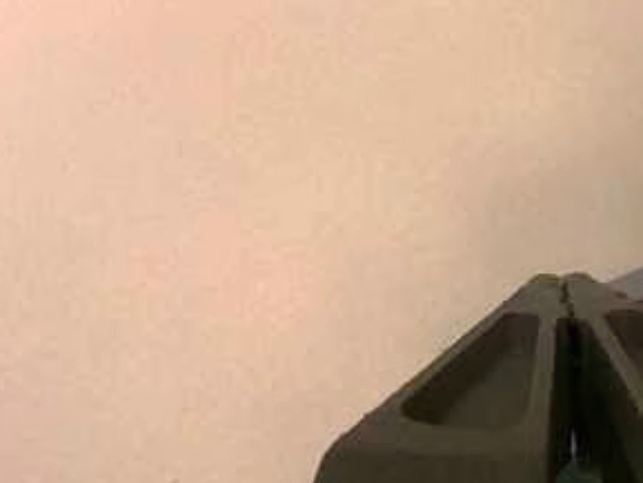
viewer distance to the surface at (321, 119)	452 millimetres
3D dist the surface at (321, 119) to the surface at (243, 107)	38 millimetres
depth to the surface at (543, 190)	417 millimetres
